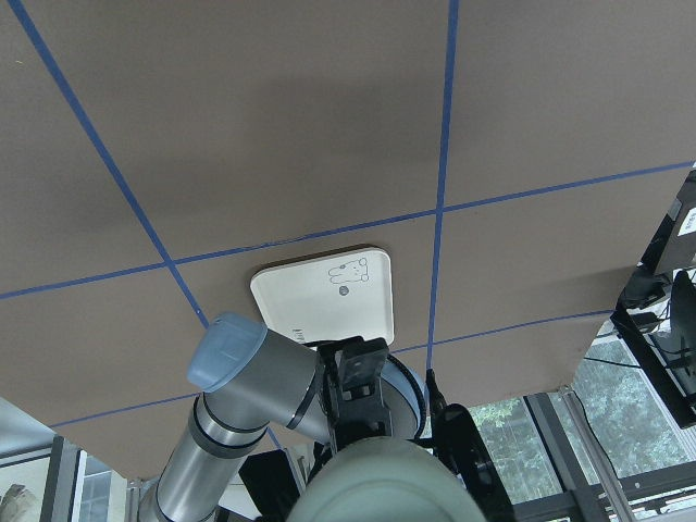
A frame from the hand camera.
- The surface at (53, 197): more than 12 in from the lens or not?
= yes
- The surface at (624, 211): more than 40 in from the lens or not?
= no
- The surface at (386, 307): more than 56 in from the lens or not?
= no
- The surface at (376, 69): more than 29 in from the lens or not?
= no
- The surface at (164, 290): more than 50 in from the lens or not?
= no
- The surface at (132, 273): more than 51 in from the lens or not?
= no
